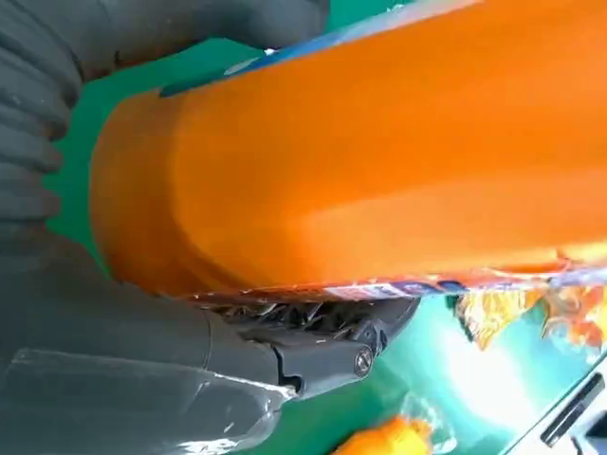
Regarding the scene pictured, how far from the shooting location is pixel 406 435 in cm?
36.2

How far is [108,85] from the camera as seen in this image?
0.185 m

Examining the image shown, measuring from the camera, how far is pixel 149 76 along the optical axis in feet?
0.625

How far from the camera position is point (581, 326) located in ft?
1.430

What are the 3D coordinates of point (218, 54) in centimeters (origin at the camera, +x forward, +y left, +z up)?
(20.0, 4.0, 8.3)

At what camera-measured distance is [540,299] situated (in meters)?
0.450

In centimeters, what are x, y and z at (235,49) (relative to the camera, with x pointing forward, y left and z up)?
(20.2, 3.2, 8.6)

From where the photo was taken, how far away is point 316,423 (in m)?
0.359

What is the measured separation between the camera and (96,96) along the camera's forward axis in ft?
0.607

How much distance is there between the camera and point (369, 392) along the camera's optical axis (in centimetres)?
37.8

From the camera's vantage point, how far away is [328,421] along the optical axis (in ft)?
1.206

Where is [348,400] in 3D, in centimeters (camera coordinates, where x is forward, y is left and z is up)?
(36.8, -4.1, -15.7)

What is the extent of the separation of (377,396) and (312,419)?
72 millimetres
